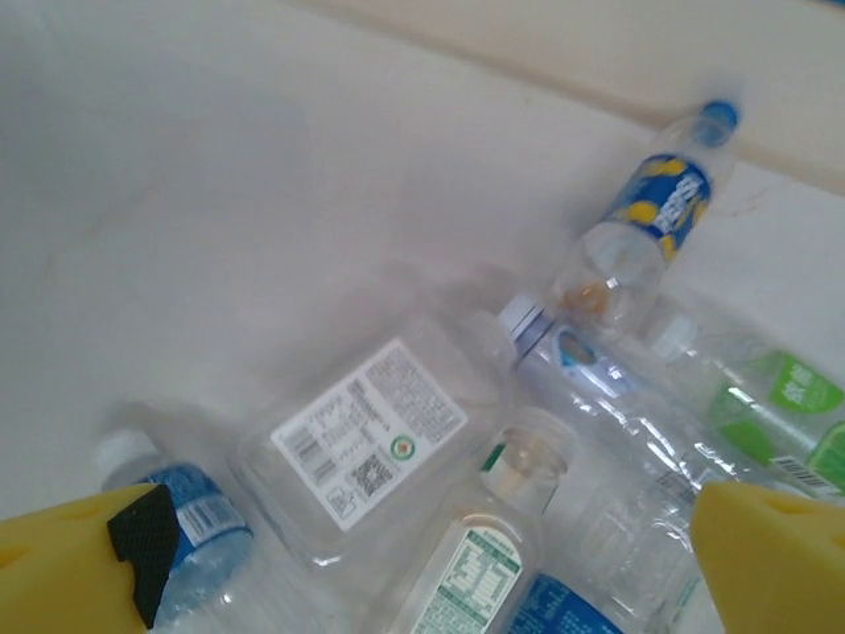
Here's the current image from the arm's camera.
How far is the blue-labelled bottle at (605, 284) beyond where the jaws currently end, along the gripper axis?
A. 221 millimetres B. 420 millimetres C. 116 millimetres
A

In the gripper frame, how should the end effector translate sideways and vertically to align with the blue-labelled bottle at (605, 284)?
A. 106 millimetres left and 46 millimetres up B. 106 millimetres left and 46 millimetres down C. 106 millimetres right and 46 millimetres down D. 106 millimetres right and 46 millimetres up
C

